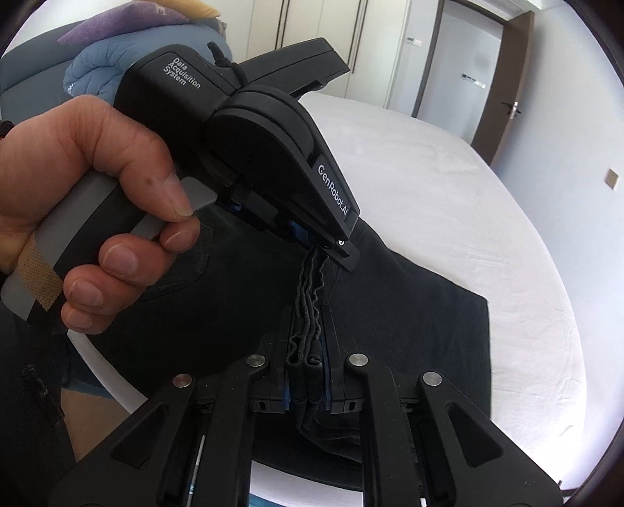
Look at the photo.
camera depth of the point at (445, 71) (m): 2.2
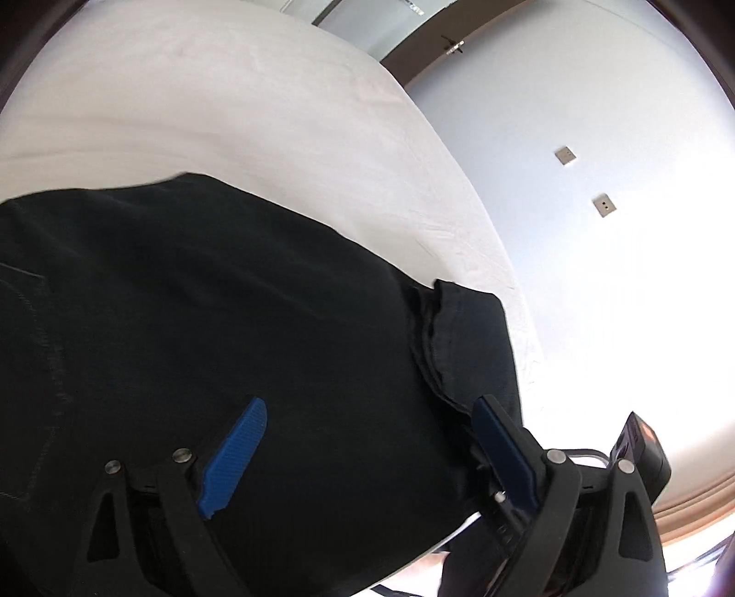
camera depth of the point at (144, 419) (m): 0.1
